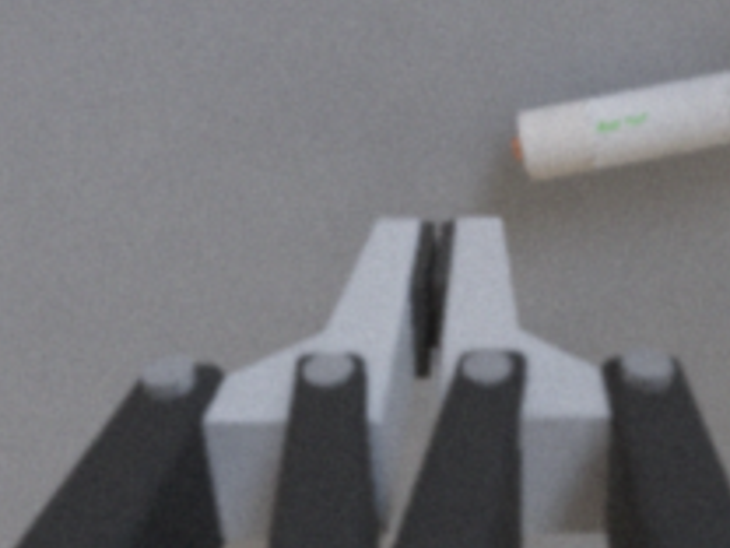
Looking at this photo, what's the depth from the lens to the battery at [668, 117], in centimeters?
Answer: 11.3 cm
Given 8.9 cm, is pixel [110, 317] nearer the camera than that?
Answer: No
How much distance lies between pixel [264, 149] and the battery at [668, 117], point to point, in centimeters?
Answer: 6.3 cm
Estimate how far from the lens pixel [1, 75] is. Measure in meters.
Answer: 0.136 m
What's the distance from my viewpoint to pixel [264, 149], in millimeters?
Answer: 136 mm
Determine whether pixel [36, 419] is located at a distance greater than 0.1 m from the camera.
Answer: Yes
